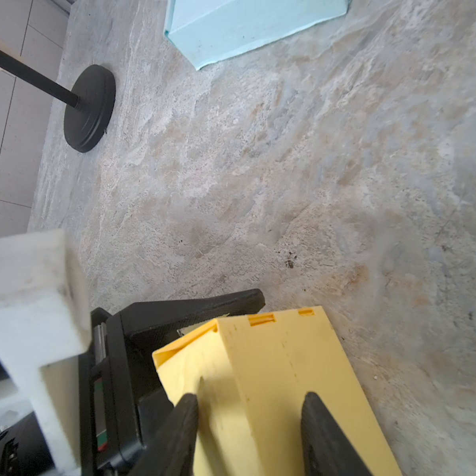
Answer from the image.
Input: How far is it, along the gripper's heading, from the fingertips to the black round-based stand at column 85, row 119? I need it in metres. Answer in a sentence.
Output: Along the tool axis, the black round-based stand at column 85, row 119 sits beyond the tool tip by 0.344 metres.
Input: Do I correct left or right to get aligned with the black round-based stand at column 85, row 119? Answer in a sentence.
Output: Relative to the end effector, the black round-based stand at column 85, row 119 falls on the left.
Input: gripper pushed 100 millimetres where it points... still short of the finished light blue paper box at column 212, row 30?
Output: Yes
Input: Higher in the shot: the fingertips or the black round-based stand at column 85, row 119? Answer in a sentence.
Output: In the shot, the black round-based stand at column 85, row 119 appears higher than the fingertips.
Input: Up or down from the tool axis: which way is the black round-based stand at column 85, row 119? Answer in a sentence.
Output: In the gripper's own frame, pointing straight at the black round-based stand at column 85, row 119 requires the gripper to move up.
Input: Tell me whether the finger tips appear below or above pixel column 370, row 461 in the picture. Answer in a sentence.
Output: In the picture, the finger tips are above pixel column 370, row 461.
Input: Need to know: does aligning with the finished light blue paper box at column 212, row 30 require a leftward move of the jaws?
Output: Yes
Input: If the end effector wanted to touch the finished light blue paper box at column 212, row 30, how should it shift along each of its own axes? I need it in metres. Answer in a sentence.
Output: Using the gripper's own axes, the move from the fingertips to the finished light blue paper box at column 212, row 30 is 0.024 metres left, 0.145 metres up and 0.220 metres forward.
